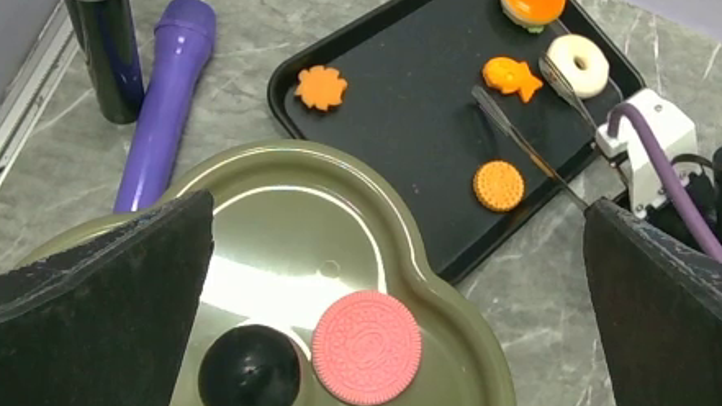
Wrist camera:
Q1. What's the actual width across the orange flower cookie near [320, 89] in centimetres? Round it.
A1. 4

